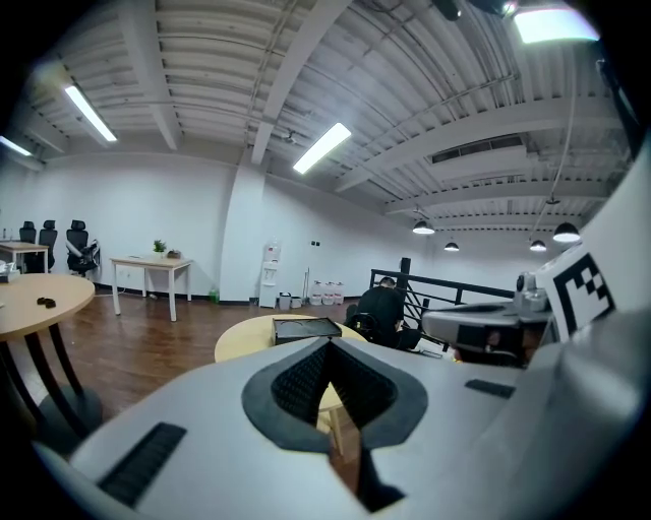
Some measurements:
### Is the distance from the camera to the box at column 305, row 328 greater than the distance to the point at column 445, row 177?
no

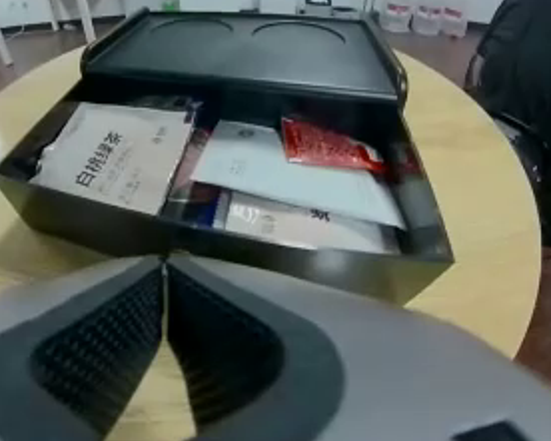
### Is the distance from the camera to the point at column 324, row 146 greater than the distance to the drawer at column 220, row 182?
yes

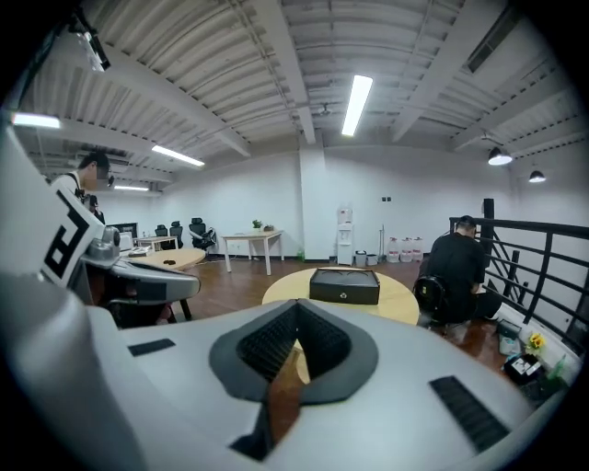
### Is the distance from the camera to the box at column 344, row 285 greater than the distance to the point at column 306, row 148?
no

